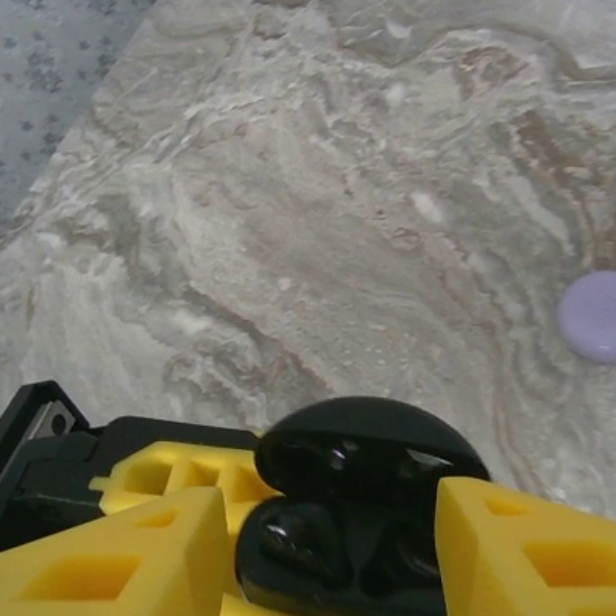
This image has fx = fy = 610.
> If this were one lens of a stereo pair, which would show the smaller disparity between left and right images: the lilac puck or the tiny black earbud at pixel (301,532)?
the lilac puck
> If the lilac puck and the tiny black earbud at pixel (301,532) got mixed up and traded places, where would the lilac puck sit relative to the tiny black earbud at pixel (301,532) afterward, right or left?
left
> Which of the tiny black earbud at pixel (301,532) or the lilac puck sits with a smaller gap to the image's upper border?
the lilac puck
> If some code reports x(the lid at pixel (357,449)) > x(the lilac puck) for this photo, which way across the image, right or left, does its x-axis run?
left
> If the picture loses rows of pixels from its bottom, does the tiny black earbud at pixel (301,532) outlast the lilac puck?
no
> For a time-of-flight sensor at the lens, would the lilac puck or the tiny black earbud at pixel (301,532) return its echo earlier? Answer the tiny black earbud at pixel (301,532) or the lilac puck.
the tiny black earbud
